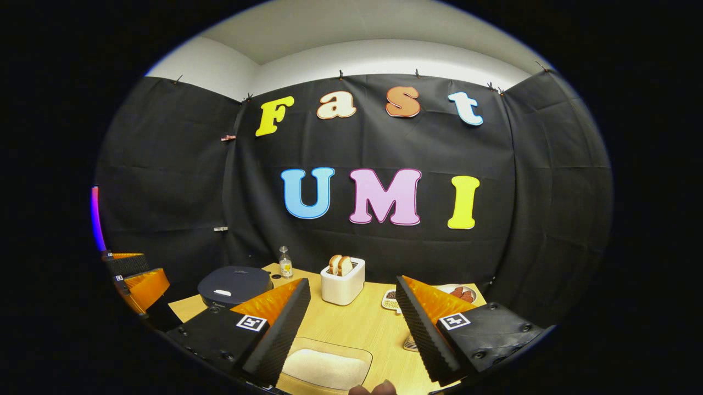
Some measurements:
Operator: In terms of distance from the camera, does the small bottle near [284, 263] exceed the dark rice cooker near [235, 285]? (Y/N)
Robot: Y
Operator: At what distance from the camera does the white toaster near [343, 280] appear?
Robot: 553 millimetres.
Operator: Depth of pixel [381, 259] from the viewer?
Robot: About 854 millimetres.
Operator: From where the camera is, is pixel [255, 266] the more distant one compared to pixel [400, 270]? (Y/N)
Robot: Y
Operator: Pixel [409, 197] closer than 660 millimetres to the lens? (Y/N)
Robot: N
